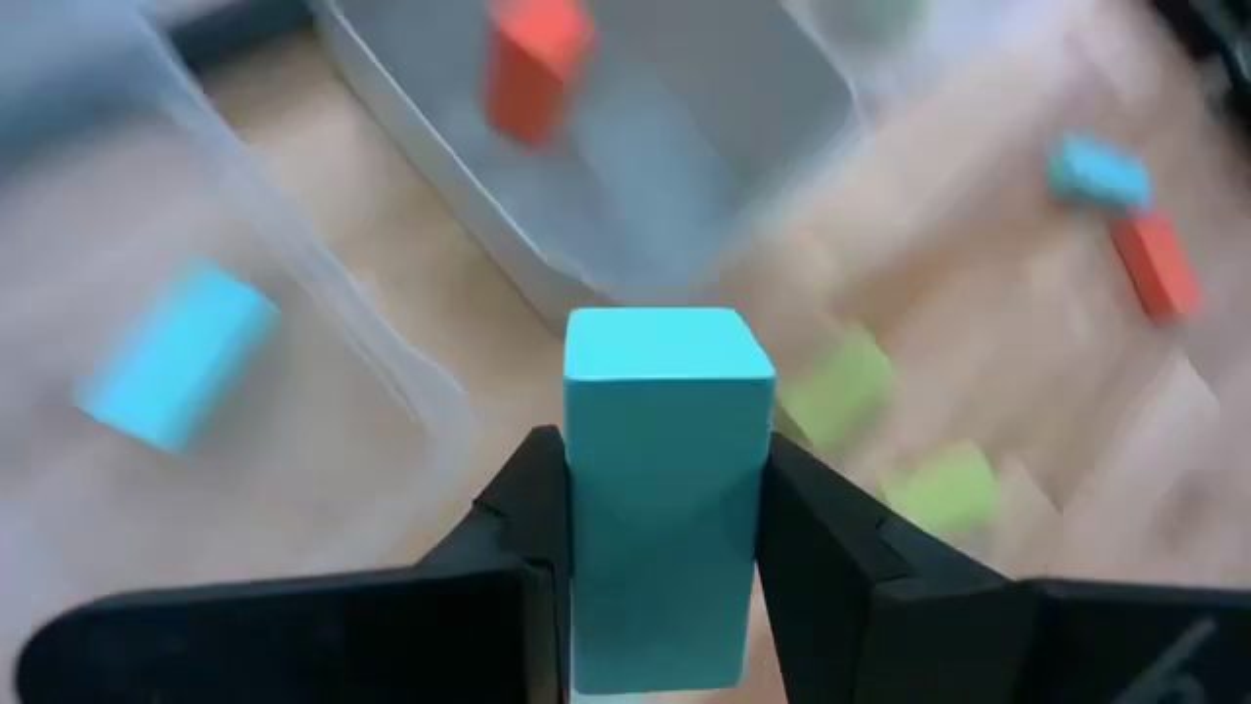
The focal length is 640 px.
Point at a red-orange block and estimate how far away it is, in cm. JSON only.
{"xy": [522, 47], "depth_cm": 22.5}
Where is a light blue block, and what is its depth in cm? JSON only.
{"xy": [184, 352], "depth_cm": 20.1}
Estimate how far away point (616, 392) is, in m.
0.086
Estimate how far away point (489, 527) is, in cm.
7.2
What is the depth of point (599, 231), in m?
0.280
